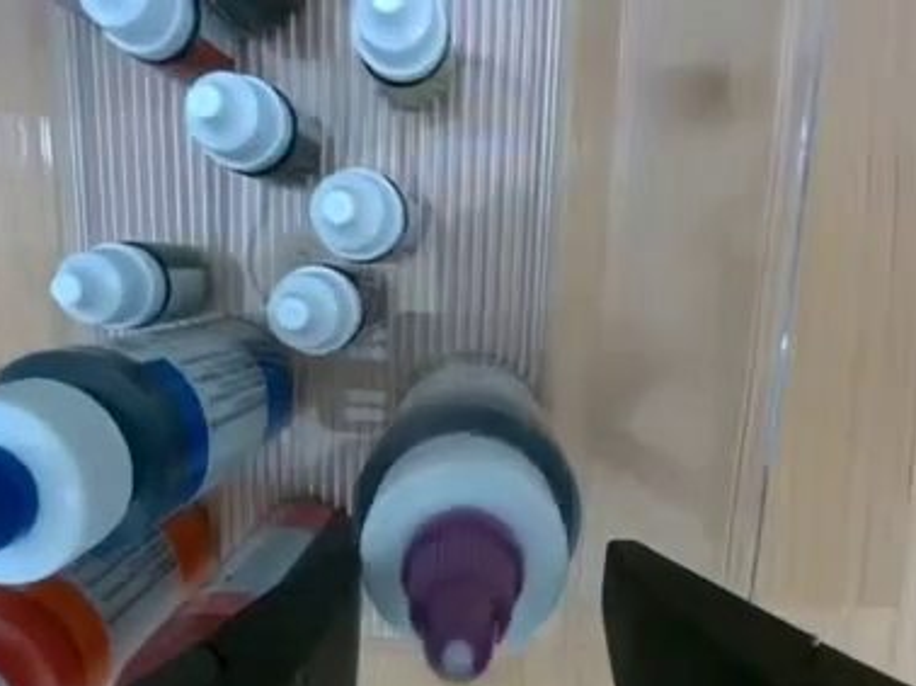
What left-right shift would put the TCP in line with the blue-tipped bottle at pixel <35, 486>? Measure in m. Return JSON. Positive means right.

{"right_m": -0.061}

